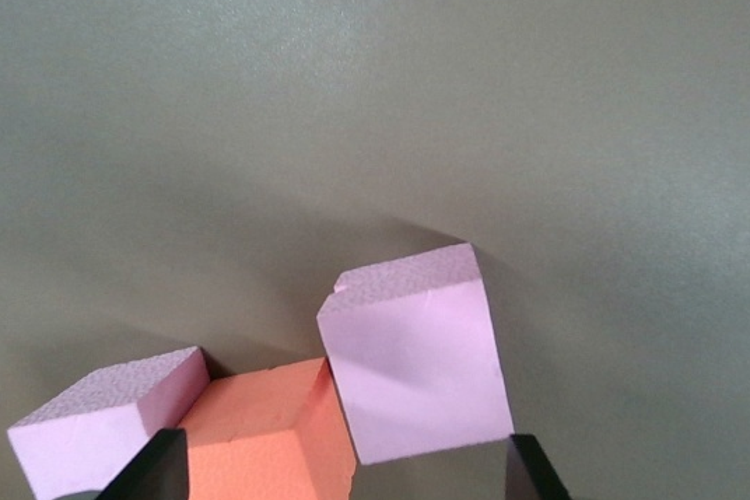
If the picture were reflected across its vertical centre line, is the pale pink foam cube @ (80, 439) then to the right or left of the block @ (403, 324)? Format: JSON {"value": "right"}
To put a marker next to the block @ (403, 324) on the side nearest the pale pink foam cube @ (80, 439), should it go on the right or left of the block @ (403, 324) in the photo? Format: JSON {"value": "left"}
